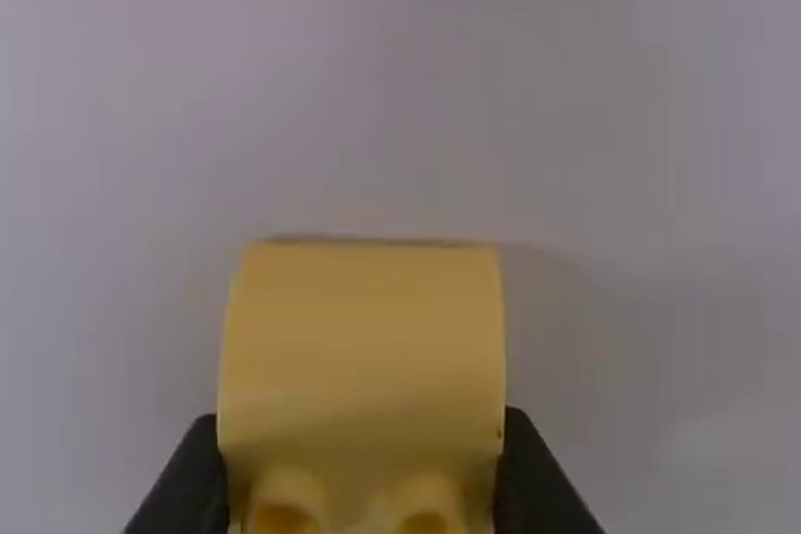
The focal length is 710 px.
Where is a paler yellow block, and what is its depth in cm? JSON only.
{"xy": [363, 404], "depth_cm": 7.5}
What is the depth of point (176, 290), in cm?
9.5
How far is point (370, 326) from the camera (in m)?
0.078
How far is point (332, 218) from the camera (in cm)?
9.0
